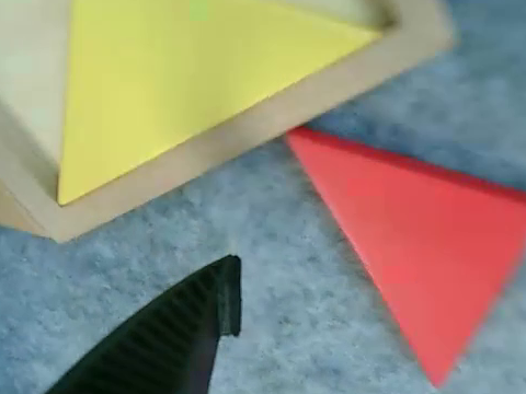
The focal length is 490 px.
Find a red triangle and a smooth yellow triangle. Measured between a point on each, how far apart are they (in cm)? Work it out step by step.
Red triangle: at (438, 235), depth ≈ 13.4 cm
Smooth yellow triangle: at (175, 51), depth ≈ 11.8 cm
Difference across the image ≈ 8.2 cm
Depth difference = 13.4 - 11.8 = 1.6 cm
Straight-line distance = √(difference across the image² + depth difference²) = √(8.2² + 1.6²) = 8.4 cm
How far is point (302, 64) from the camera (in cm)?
11.7
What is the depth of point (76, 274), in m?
0.160
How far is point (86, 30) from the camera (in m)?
0.118
